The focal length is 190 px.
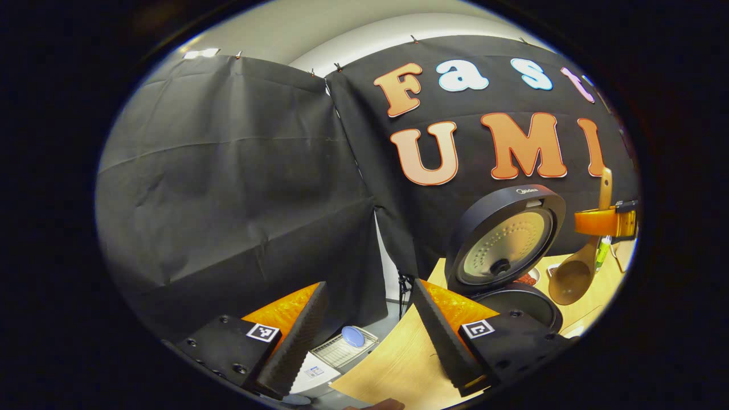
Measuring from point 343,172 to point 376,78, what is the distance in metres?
0.70

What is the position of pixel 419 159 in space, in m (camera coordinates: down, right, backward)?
(-0.264, 0.267, -0.854)

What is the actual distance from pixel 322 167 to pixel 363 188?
0.33 metres

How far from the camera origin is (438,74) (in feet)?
2.06

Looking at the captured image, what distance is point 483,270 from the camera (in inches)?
10.73

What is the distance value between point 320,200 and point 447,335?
0.77 m

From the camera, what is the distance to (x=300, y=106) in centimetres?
75.2

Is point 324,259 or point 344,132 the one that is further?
point 344,132

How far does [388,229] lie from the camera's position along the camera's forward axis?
1128 mm

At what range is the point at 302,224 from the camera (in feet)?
2.20

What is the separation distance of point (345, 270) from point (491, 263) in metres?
0.75

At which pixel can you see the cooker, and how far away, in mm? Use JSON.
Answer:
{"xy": [507, 250], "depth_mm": 240}

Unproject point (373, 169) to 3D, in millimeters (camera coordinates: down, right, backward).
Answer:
(-238, 42, -1029)

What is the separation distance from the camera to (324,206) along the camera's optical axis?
792 millimetres

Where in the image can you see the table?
(398, 364)

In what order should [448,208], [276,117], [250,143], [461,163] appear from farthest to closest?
[448,208], [461,163], [276,117], [250,143]

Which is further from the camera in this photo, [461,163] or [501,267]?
[461,163]

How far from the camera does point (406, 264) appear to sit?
1.19 m

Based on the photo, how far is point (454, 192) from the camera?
790 mm
